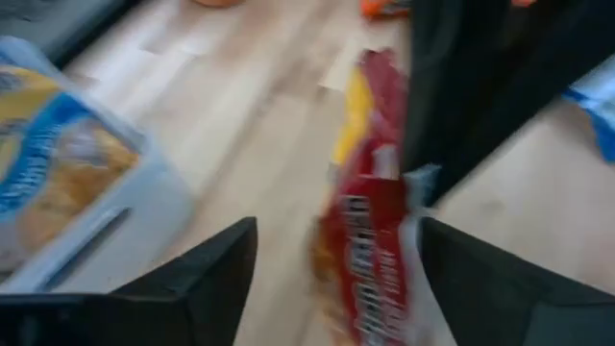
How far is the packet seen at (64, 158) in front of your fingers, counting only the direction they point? Still 9.3 cm.
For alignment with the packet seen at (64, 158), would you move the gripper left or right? Should be left.
